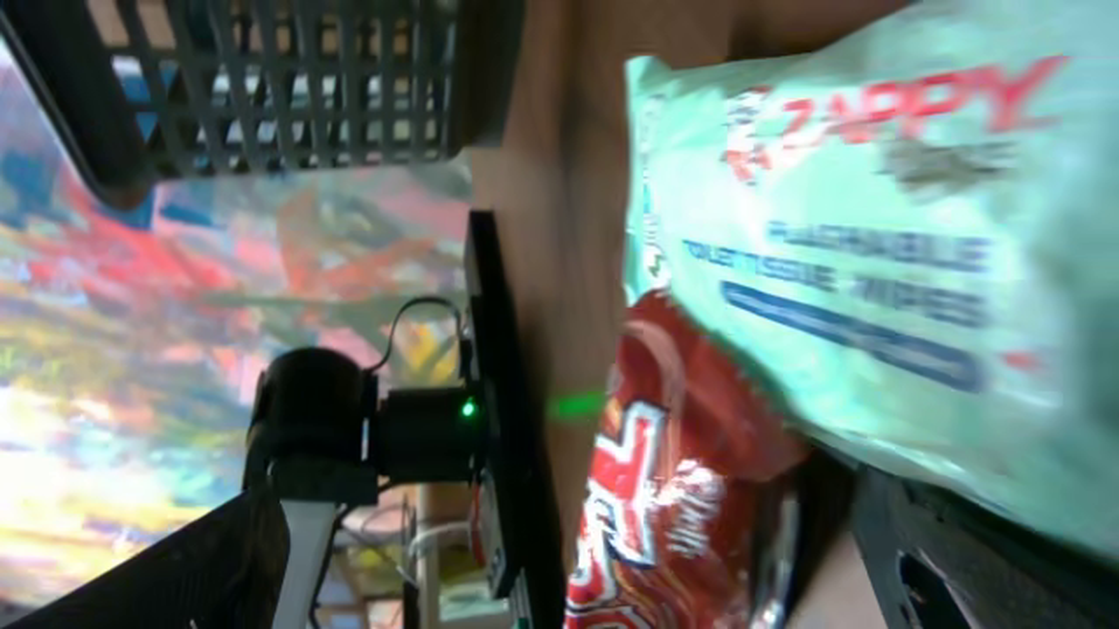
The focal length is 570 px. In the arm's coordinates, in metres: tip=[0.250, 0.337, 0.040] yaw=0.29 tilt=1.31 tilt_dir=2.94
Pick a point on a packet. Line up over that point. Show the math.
Packet: pixel (871, 229)
Where the gripper would land: (739, 503)
Gap right in the picture ≈ 0.034 m
Gap up in the picture ≈ 0.045 m
Picture right, in the arm's axes = (cos(yaw), sin(yaw)) = (cos(0.29), sin(0.29)) = (0.958, 0.286)
Picture up, in the arm's axes = (-sin(yaw), cos(yaw)) = (-0.286, 0.958)
Move = gap right × picture right + gap up × picture up = 0.034 × (0.958, 0.286) + 0.045 × (-0.286, 0.958) = (0.020, 0.053) m
Target = tip + move = (0.250, 0.337) + (0.020, 0.053) = (0.270, 0.390) m
Distance to move = √(0.020² + 0.053²) = 0.057 m
Lined up before the move (within 0.02 m)? 0.057 ≥ 0.02, so no
